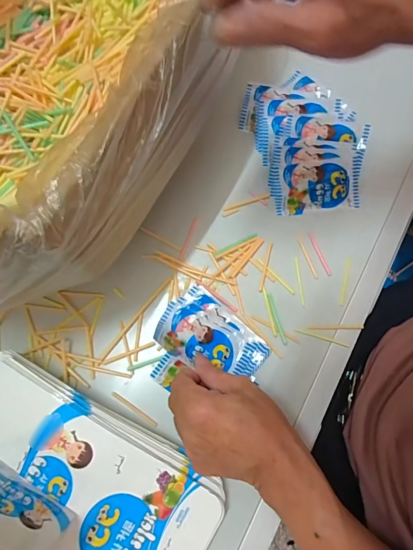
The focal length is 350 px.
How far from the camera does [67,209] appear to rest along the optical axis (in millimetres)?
227

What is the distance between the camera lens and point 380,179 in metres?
0.45

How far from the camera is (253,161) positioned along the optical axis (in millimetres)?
463

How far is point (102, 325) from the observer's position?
0.41 m

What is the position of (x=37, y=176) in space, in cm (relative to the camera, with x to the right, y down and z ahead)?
(-11.3, -6.6, 23.1)

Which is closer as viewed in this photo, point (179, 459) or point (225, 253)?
point (179, 459)

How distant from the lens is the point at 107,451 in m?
0.32

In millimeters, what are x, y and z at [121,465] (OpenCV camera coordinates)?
(-79, 177, 320)

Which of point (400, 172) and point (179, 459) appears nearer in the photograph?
point (179, 459)

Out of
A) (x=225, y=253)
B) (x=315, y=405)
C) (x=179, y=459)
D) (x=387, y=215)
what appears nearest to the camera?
(x=179, y=459)

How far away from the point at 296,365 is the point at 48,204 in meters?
0.30

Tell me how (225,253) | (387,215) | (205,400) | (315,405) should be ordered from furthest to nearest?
(387,215), (225,253), (315,405), (205,400)

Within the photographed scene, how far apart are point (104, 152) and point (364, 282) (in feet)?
1.22

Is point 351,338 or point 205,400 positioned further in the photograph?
point 351,338

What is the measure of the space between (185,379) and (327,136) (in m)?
0.34

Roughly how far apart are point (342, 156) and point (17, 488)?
481 millimetres

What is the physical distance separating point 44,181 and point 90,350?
0.22 m

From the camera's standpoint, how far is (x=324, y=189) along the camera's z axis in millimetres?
423

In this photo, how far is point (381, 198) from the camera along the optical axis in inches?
17.83

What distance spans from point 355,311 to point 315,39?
1.091 ft

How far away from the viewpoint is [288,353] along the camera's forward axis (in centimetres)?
39.5

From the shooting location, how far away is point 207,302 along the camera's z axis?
1.288 ft

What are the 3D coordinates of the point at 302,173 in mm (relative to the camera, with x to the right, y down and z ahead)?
(117, -124, 422)
